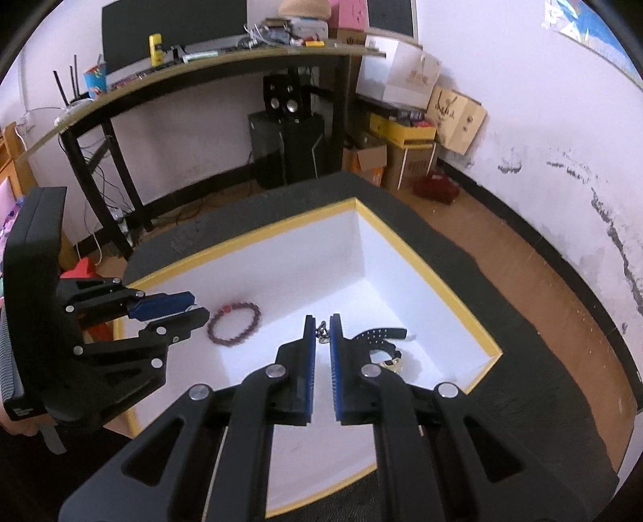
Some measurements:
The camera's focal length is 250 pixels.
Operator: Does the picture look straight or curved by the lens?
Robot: Curved, with wide-angle distortion
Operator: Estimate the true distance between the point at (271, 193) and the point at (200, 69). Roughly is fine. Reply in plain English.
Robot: Approximately 41 cm.
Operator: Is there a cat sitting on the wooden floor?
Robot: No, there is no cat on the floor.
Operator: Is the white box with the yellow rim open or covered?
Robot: Open at the top
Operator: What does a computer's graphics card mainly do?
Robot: It processes and renders the images shown on the screen.
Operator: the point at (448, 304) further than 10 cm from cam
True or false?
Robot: True.
